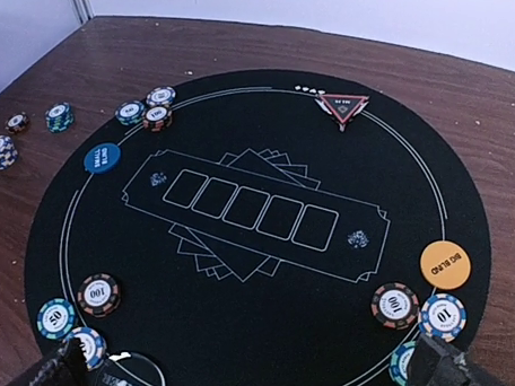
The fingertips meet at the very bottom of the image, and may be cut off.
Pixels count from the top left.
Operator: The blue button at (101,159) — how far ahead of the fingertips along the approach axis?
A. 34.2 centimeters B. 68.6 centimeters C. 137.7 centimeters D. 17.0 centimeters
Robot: A. 34.2 centimeters
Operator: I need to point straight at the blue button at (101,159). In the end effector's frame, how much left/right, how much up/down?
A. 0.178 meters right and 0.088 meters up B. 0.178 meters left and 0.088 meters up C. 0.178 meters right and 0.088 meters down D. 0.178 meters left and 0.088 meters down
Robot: D. 0.178 meters left and 0.088 meters down
